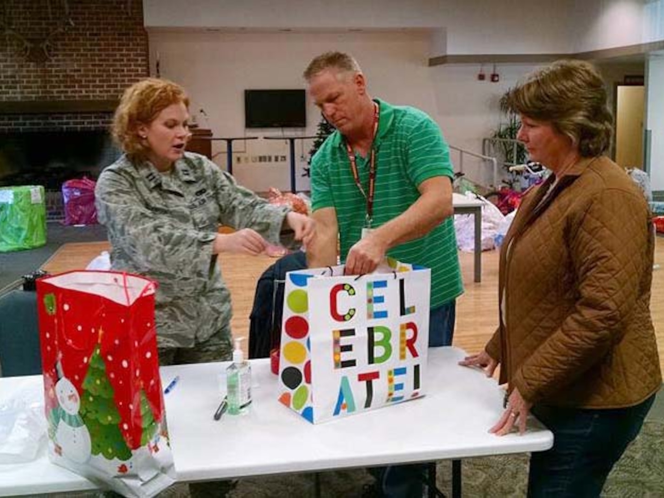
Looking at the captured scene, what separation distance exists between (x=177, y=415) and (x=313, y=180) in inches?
33.1

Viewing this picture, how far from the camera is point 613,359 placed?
154 cm

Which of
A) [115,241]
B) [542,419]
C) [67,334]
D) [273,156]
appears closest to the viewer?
[67,334]

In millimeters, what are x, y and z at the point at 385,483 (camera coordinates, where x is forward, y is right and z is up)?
(2061, 144, -633)

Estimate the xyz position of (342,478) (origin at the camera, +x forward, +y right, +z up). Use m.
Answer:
(2.82, 0.04, -0.85)

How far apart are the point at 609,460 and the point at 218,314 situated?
3.70 ft

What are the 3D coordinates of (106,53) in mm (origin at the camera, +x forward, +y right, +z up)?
(10131, -3011, 2605)

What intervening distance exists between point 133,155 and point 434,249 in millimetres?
876

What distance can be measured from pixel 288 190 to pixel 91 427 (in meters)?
10.6

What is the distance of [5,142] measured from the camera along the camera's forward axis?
34.7ft

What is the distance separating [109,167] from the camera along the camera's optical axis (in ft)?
6.94

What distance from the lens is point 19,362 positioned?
92.9 inches

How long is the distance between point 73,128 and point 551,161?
966cm

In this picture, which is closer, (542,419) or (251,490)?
(542,419)

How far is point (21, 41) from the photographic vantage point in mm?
9874

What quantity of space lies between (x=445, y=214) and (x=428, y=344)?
0.39 meters

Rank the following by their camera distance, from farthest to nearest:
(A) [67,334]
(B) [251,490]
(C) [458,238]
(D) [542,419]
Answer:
(C) [458,238]
(B) [251,490]
(D) [542,419]
(A) [67,334]

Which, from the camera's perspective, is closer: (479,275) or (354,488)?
(354,488)

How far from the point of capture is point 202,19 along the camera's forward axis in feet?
34.1

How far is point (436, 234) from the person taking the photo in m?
2.18

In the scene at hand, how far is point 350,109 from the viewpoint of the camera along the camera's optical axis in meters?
2.09

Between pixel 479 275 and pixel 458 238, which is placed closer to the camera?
pixel 479 275

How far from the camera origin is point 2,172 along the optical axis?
35.3 feet
